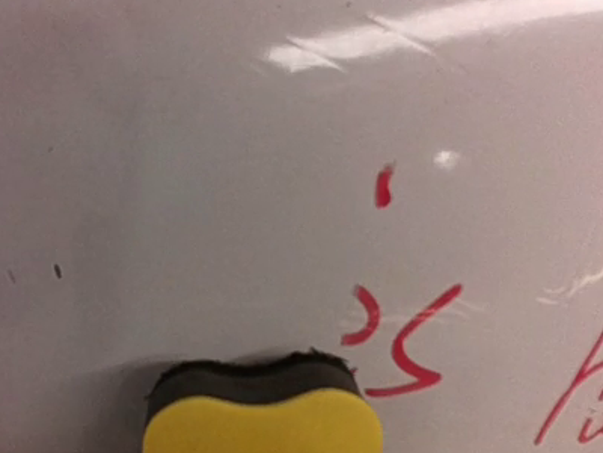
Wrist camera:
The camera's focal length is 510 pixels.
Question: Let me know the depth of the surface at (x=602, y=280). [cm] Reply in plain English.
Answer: 10.2 centimetres or so.

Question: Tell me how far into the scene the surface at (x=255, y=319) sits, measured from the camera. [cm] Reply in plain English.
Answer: The depth is 8.8 centimetres.

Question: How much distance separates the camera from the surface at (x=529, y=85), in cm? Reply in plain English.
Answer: 8.5 centimetres from the camera.

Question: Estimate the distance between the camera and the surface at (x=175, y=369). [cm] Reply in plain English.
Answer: 8.6 centimetres from the camera.

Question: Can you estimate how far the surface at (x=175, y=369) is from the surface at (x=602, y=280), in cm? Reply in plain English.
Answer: I get 9.2 centimetres.

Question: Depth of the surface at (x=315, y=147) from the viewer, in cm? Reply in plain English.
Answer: It's about 8.1 centimetres away.

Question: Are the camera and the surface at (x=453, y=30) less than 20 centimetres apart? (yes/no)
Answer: yes

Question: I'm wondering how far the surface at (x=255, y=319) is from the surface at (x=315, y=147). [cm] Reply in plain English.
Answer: Estimated: 3.1 centimetres.

